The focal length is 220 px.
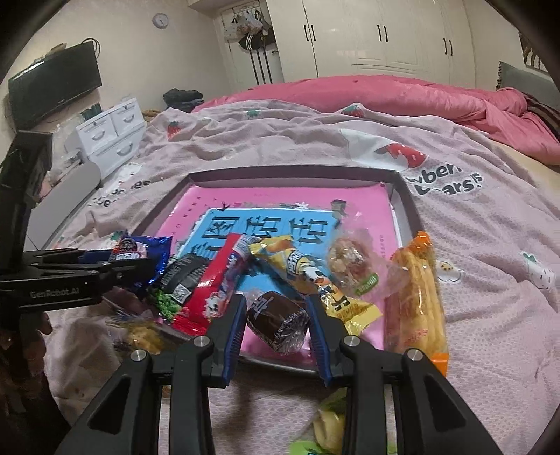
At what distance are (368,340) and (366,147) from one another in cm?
29.1

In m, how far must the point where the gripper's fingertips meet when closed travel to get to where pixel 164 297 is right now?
0.101

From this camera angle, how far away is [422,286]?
4.15 inches

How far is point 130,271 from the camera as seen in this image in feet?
0.443

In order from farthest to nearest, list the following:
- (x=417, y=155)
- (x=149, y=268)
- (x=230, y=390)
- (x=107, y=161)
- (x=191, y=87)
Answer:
(x=191, y=87) > (x=107, y=161) > (x=417, y=155) > (x=149, y=268) > (x=230, y=390)

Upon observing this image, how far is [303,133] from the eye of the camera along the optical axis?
0.365 metres

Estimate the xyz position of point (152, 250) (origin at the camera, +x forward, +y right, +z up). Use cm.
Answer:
(16.6, -10.9, -0.5)

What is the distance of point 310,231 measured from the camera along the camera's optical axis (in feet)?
0.706

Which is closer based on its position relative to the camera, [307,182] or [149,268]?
[149,268]

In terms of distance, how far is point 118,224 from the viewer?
0.295 metres

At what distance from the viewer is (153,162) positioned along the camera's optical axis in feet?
1.489

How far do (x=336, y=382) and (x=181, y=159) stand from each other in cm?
47.2

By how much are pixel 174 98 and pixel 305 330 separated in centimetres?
232.2

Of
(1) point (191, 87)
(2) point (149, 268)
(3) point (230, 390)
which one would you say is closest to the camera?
(3) point (230, 390)

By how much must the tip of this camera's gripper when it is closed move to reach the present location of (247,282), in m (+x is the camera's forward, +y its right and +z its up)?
(0.053, -0.027, 0.004)

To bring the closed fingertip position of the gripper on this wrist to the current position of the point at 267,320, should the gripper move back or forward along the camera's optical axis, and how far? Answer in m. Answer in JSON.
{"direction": "back", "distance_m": 0.025}

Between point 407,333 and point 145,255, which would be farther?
point 145,255

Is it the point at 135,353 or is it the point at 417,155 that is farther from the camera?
the point at 417,155

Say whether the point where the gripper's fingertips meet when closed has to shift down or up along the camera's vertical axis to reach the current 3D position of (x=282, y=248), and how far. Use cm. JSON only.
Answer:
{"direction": "up", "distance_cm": 3.3}

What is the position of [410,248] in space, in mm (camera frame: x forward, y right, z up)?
(127, 90, -2)

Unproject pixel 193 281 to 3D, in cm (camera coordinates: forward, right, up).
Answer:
(16.8, -7.0, -3.1)

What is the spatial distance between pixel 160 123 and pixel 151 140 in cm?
7.0

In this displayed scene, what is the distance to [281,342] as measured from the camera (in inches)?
4.08

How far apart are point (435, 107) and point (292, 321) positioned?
783mm

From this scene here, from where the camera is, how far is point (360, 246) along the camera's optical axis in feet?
0.476

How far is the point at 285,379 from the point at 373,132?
408mm

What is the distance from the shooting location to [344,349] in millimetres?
72
